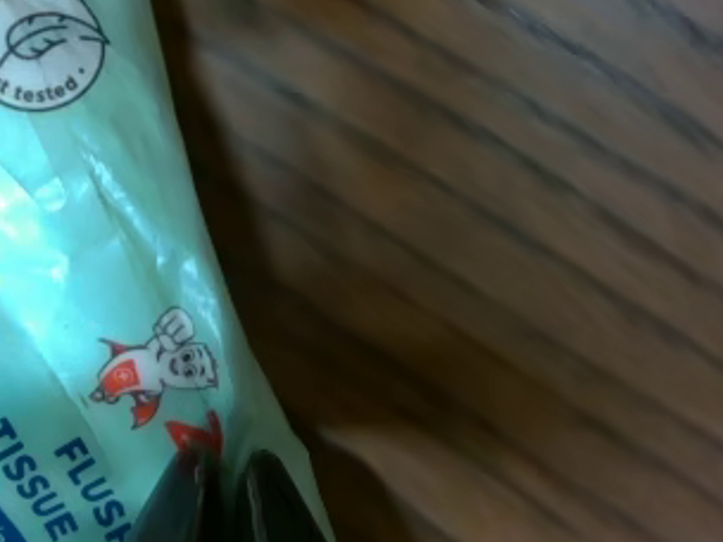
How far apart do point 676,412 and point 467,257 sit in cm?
3.4

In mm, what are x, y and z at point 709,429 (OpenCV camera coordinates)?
(44, 20, 110)

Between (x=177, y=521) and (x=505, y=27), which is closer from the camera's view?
(x=177, y=521)

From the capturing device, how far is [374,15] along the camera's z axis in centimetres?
9.2

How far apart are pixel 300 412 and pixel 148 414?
24 mm

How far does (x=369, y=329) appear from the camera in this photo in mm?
105

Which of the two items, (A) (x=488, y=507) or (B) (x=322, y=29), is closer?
(B) (x=322, y=29)

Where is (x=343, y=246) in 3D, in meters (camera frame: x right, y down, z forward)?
(-0.003, -0.003, 0.101)

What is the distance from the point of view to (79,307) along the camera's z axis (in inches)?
3.49

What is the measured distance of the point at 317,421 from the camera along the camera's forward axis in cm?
10.9

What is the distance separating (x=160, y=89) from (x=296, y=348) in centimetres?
3.9

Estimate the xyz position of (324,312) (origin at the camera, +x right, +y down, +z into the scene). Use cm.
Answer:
(-0.5, 0.5, 10.4)

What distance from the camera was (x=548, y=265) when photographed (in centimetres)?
10.2

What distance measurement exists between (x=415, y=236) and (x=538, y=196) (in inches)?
0.62

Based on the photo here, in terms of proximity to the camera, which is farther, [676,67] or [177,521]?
[676,67]

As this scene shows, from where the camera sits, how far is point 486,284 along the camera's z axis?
103 mm

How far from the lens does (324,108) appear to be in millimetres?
96

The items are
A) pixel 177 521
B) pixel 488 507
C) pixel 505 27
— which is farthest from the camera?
pixel 488 507

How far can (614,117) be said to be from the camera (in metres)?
0.097

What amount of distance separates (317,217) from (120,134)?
28 mm

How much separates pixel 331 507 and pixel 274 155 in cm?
5.1

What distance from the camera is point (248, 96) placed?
3.74 inches

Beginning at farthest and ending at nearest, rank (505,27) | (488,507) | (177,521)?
(488,507)
(505,27)
(177,521)
